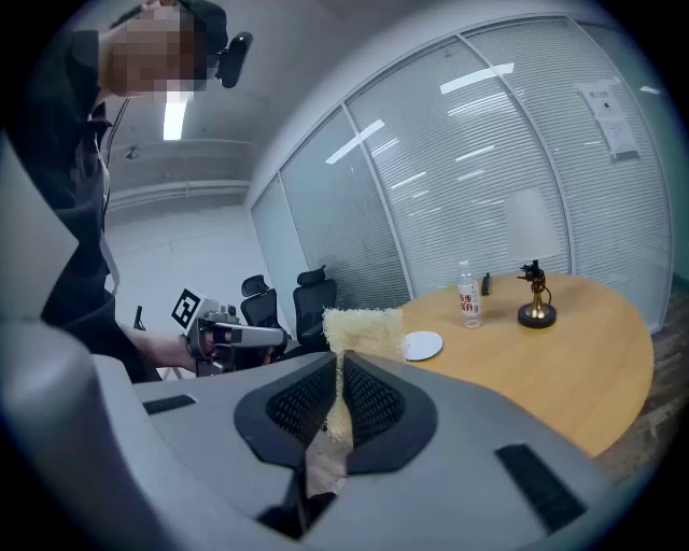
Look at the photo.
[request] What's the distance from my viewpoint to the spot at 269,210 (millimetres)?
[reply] 2049 millimetres
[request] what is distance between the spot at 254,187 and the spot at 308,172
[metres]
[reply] 1.259 metres
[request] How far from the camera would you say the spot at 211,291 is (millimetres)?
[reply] 1974 millimetres
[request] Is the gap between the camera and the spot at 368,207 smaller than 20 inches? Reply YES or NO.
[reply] NO
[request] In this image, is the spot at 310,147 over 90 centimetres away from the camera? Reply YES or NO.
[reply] YES
